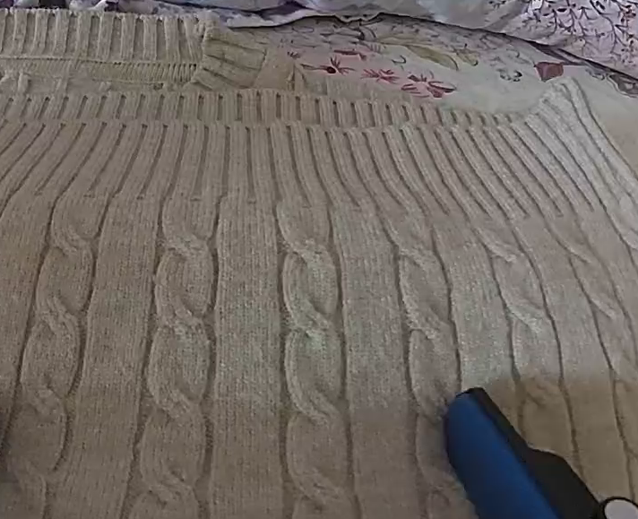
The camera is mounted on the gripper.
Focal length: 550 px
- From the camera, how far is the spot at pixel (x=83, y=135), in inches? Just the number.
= 6.2
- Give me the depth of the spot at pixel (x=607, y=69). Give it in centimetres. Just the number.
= 27.2
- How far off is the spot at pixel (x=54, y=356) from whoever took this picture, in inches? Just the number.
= 4.1
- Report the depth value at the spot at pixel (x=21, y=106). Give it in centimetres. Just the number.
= 16.7
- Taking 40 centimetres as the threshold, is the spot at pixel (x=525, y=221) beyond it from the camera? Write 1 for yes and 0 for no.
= 0
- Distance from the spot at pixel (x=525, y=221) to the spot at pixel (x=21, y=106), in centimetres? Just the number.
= 16.9
